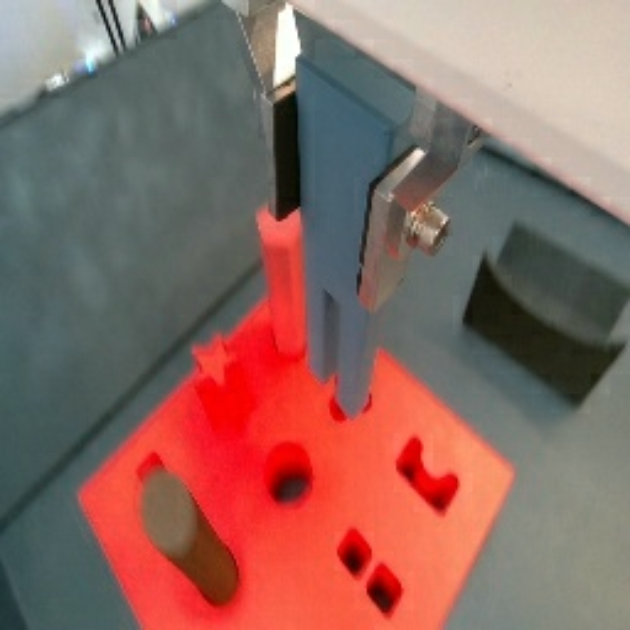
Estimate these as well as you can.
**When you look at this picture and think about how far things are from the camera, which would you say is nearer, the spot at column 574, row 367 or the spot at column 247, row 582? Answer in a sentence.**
The spot at column 247, row 582 is closer to the camera.

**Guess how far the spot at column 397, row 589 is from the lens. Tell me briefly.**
Estimated at 25.5 cm.

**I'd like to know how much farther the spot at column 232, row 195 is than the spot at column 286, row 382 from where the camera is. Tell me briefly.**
11.2 cm farther.

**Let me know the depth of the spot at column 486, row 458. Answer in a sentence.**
The spot at column 486, row 458 sits about 28.4 cm away.

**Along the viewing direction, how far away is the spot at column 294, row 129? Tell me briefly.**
About 13.6 cm.

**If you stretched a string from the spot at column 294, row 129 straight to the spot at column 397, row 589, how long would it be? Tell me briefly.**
Approximately 23.0 cm.

